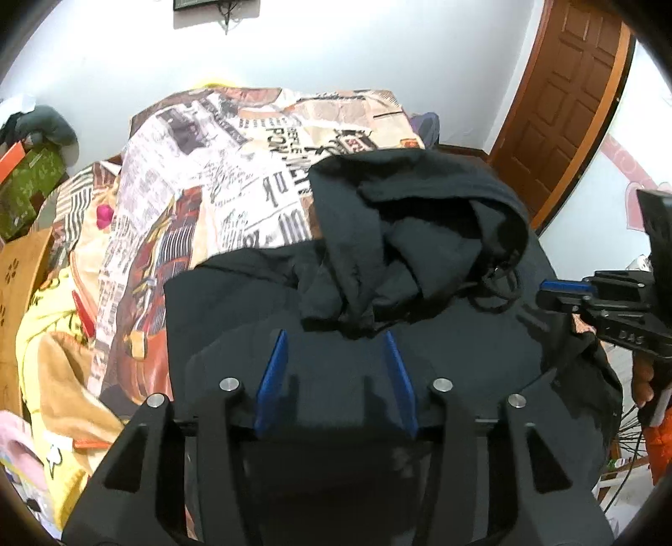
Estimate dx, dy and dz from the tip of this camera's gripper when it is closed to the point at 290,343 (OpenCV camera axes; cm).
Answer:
(-3.9, 2.6, 8.0)

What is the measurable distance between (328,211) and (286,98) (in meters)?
0.535

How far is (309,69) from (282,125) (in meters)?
0.880

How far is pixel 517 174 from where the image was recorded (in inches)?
62.17

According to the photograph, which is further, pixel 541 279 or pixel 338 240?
pixel 541 279

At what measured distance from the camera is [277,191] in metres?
0.314

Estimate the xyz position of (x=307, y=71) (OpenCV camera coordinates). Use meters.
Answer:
(-0.152, -1.045, 1.038)

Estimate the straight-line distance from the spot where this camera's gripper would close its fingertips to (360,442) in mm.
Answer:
94

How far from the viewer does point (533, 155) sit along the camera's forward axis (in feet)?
4.524

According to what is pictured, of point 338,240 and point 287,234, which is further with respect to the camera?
point 287,234

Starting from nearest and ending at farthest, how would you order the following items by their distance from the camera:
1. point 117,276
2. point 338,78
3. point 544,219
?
1. point 117,276
2. point 544,219
3. point 338,78

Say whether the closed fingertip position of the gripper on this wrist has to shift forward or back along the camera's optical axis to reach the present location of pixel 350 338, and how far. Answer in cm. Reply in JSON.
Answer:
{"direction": "forward", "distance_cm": 8.4}

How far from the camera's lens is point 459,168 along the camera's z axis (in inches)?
8.04

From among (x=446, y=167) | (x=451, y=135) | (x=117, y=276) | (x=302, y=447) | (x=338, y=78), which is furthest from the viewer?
(x=451, y=135)

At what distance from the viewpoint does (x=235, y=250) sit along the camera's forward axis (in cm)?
26.7

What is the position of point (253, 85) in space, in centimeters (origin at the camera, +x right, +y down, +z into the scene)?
(-42.4, -95.2, 101.4)

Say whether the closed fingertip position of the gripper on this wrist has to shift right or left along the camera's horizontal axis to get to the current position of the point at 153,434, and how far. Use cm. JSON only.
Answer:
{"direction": "left", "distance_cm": 5.0}

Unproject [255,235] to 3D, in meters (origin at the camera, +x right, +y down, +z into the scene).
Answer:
(-0.098, -0.044, 0.299)

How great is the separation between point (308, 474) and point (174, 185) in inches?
17.76

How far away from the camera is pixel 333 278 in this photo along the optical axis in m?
0.210

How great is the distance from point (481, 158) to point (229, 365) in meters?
2.428

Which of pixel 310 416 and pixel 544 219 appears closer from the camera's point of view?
pixel 310 416

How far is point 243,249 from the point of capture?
26.7cm

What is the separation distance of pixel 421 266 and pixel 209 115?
21.53 inches

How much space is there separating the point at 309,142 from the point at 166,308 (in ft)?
1.454

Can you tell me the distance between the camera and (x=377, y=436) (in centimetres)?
15.9

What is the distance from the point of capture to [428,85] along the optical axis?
1.257m
